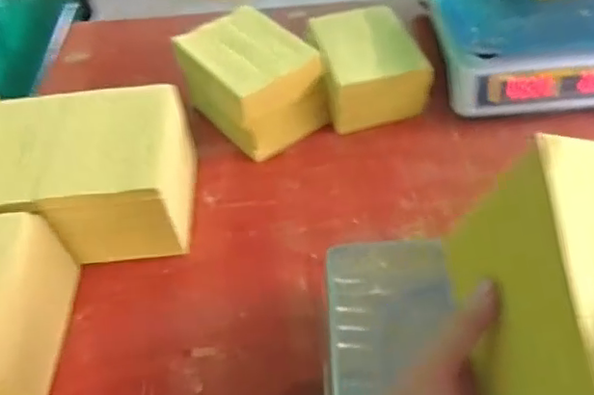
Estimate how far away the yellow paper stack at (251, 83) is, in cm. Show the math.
Endpoints: (225, 15), (284, 150)
Physical size ≈ 19.2 cm
Size in pixels = sqrt((284 - 225)^2 + (150 - 15)^2) = 147 px
Focal length ≈ 600 px
Distance = focal length * physical size / size in pixels = 600 * 19.2 / 147 = 78.4 cm
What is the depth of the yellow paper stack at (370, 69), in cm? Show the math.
Endpoints: (360, 7), (390, 123)
Physical size ≈ 15.9 cm
Size in pixels = sqrt((390 - 360)^2 + (123 - 7)^2) = 120 px
Distance = focal length * physical size / size in pixels = 600 * 15.9 / 120 = 79.5 cm
